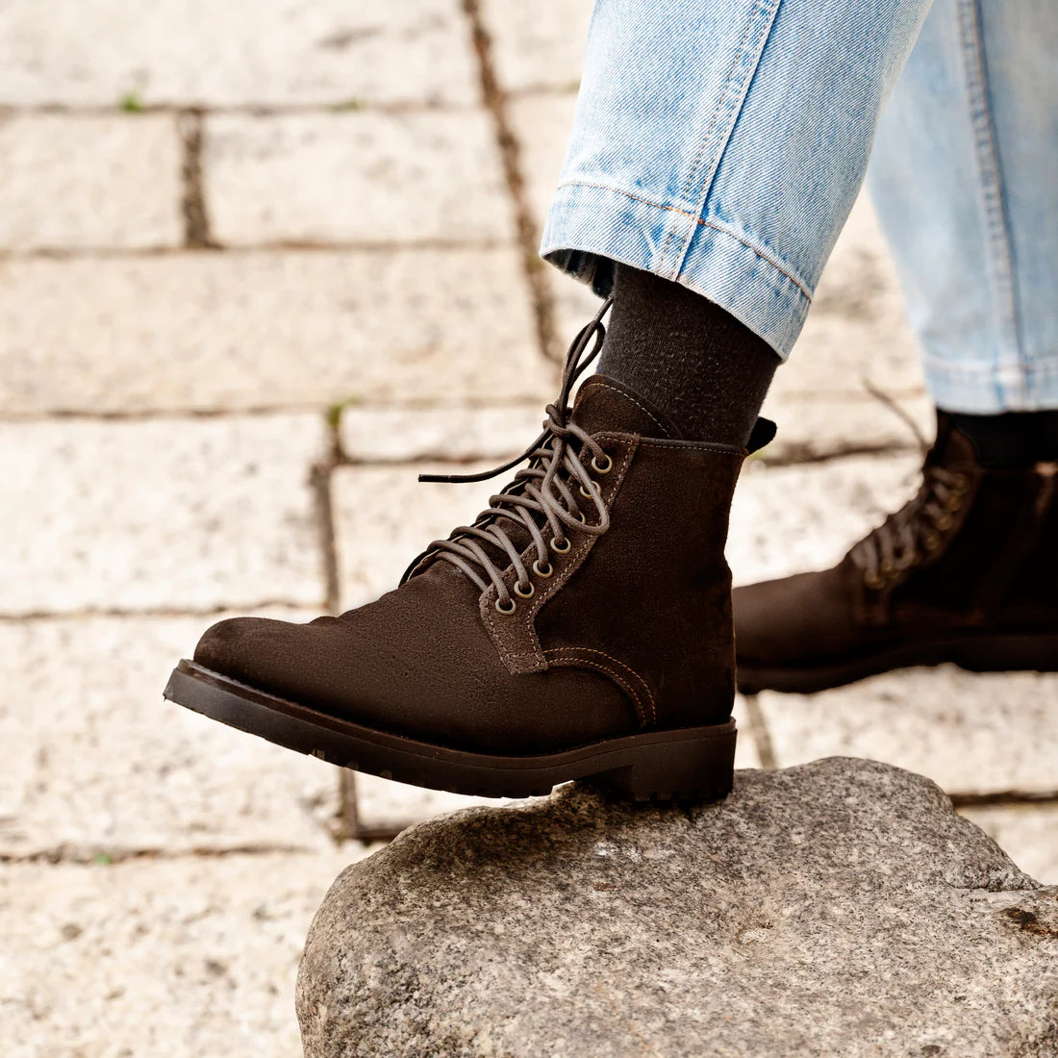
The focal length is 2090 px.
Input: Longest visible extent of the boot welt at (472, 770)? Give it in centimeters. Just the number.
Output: 28.0
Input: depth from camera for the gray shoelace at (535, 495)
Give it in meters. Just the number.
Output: 1.081
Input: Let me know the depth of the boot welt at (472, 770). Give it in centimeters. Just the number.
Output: 102.3
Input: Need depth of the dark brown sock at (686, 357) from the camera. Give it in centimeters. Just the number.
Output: 105.1
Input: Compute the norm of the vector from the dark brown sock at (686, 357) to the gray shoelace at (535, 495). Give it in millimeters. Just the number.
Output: 107
